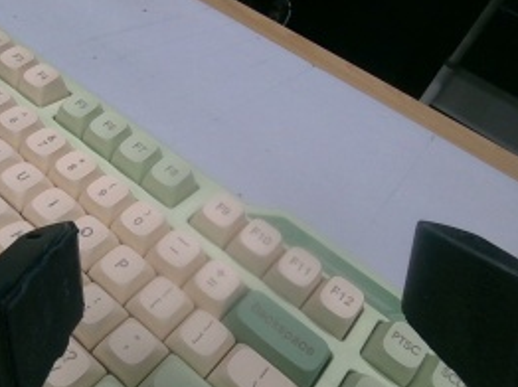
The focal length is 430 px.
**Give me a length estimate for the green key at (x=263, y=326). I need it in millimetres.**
34 mm.

